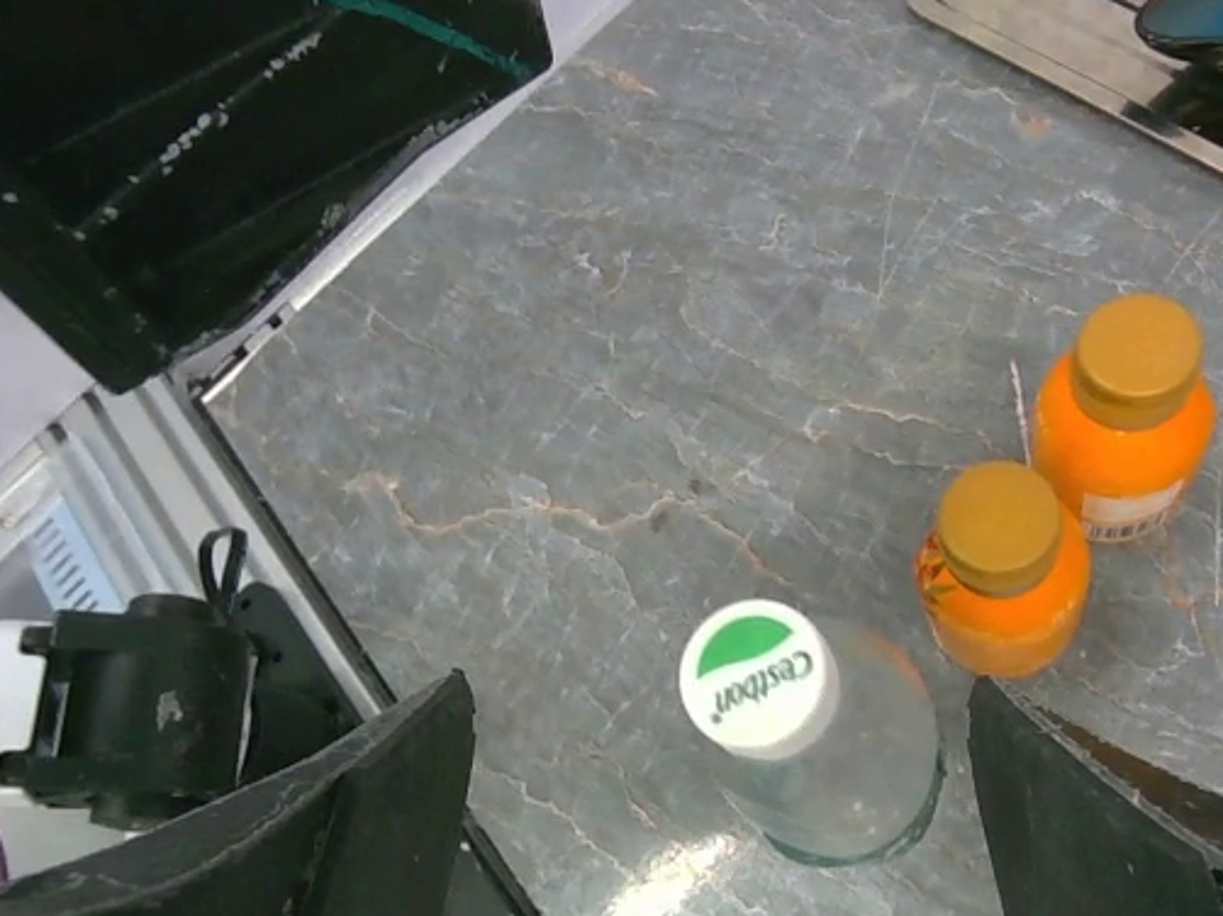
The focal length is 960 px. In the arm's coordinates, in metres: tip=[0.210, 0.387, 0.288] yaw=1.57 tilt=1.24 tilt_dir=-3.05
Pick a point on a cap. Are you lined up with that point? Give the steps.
Cap: pixel (756, 666)
Spot straight below the gripper: (784, 752)
Error right in the image ~ -0.005 m
Error up in the image ~ 0.017 m
Image right, in the arm's axes = (cos(yaw), sin(yaw)) = (cos(1.57), sin(1.57)) = (0.001, 1.000)
Image up, in the arm's axes = (-sin(yaw), cos(yaw)) = (-1.000, 0.001)
Move = error right * image right + error up * image up = -0.005 * (0.001, 1.000) + 0.017 * (-1.000, 0.001) = (-0.017, -0.005) m
Goal = tip + move = (0.210, 0.387) + (-0.017, -0.005) = (0.193, 0.382) m
Distance to move = sqrt((-0.017)**2 + (-0.005)**2) = 0.018 m
Lined up (within 0.02 m)? 0.018 < 0.02, so yes
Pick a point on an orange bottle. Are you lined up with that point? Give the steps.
Orange bottle: pixel (1007, 556)
Spot straight below the gripper: (784, 752)
Error right in the image ~ 0.052 m
Error up in the image ~ 0.076 m
Image right, in the arm's axes = (cos(yaw), sin(yaw)) = (cos(1.57), sin(1.57)) = (0.001, 1.000)
Image up, in the arm's axes = (-sin(yaw), cos(yaw)) = (-1.000, 0.001)
Move = error right * image right + error up * image up = 0.052 * (0.001, 1.000) + 0.076 * (-1.000, 0.001) = (-0.076, 0.052) m
Goal = tip + move = (0.210, 0.387) + (-0.076, 0.052) = (0.134, 0.439) m
Distance to move = sqrt((-0.076)**2 + 0.052**2) = 0.092 m
Lined up (within 0.02 m)? 0.092 >= 0.02, so no
